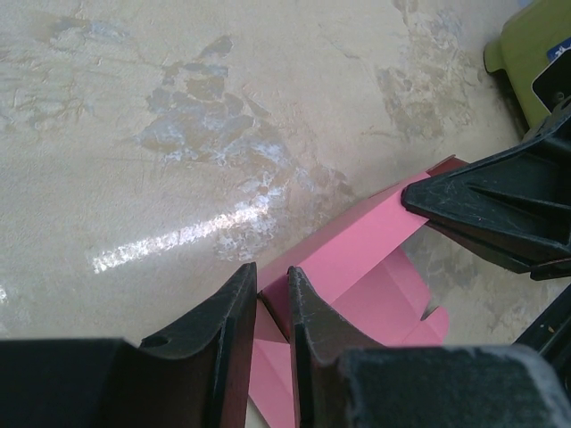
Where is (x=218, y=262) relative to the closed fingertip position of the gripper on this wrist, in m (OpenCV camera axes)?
(-0.038, 0.004, 0.071)

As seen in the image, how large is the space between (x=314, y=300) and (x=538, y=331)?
0.368 metres

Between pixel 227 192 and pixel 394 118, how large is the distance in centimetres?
19.0

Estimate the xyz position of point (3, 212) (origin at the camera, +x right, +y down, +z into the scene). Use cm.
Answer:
(-14.6, -0.2, 17.5)

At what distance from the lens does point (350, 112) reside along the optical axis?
1.008 feet

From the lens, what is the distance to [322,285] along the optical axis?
15.5 cm

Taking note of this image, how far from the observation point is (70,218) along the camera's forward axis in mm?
188

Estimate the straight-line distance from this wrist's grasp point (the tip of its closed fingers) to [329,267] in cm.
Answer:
2.9

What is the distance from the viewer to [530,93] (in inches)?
15.68

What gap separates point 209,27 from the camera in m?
0.261

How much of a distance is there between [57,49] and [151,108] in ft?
0.200

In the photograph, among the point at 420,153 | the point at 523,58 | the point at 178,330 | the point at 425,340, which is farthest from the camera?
the point at 523,58

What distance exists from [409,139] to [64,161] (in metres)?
0.284

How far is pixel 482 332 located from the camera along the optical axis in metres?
0.315

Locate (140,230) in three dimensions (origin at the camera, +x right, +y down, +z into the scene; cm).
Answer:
(-8.8, 0.8, 20.3)

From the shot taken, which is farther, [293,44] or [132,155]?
[293,44]

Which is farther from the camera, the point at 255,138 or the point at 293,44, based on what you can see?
the point at 293,44

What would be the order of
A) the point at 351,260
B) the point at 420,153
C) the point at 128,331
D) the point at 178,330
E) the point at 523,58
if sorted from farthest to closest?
the point at 523,58 > the point at 420,153 > the point at 128,331 > the point at 351,260 > the point at 178,330

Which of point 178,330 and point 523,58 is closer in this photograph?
point 178,330

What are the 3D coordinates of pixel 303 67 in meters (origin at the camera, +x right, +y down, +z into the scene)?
(0.011, -0.127, 0.295)

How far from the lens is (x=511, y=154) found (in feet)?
0.615

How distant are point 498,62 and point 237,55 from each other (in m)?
0.342

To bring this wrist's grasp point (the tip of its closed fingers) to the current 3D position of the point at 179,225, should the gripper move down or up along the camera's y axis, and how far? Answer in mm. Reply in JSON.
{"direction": "up", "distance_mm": 19}

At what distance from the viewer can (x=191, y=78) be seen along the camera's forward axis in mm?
243

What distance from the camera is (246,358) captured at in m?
0.105

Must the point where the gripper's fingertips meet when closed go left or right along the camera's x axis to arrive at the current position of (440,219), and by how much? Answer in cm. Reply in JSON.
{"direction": "right", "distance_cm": 8.8}
